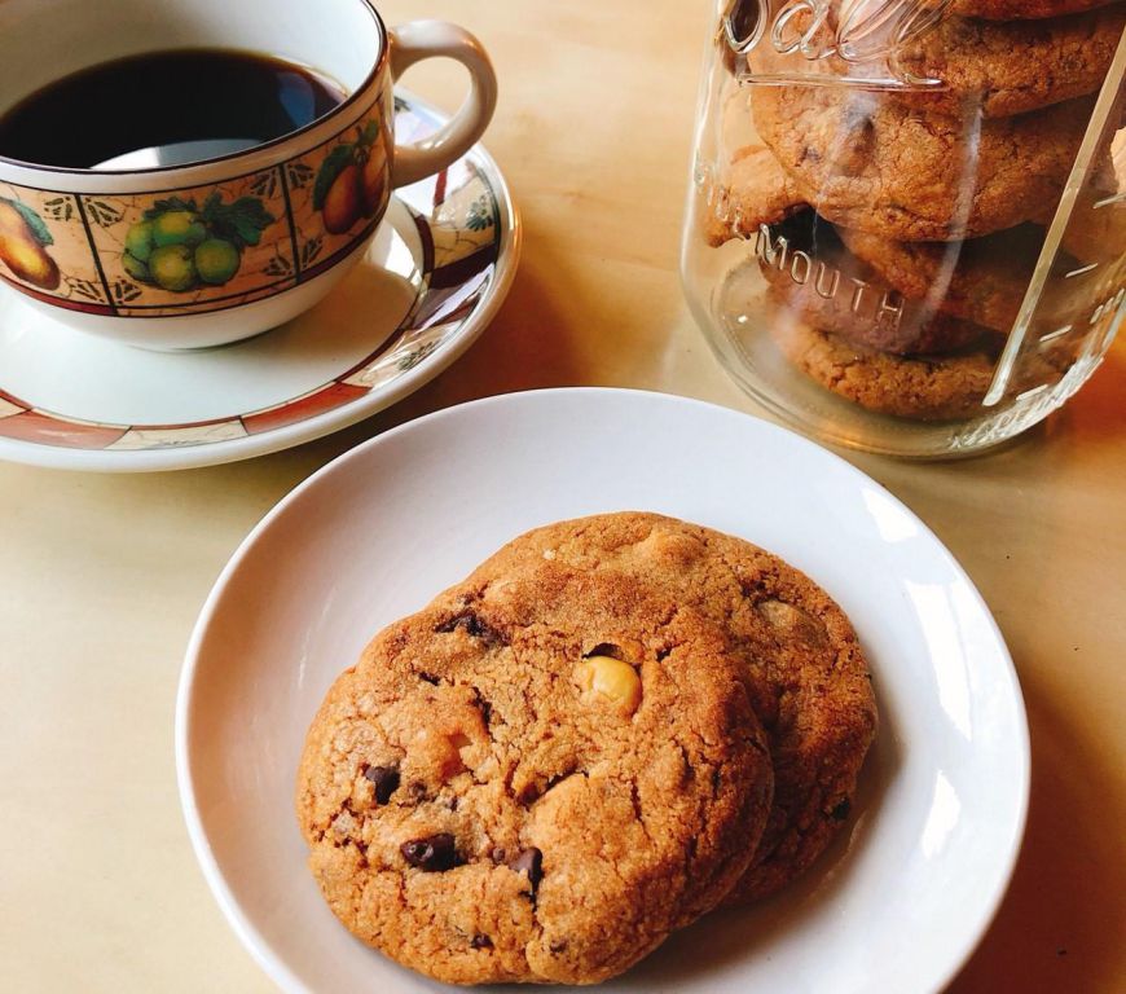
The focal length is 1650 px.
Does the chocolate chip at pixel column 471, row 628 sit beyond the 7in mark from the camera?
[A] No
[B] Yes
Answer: [B] Yes
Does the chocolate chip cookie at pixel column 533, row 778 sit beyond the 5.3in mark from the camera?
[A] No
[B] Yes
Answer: [B] Yes
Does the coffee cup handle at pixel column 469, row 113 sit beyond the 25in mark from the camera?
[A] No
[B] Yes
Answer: [A] No
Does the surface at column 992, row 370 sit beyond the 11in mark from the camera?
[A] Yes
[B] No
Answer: [A] Yes
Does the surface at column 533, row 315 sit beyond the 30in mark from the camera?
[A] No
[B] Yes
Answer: [A] No
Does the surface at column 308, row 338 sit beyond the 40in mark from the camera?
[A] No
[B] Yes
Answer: [A] No
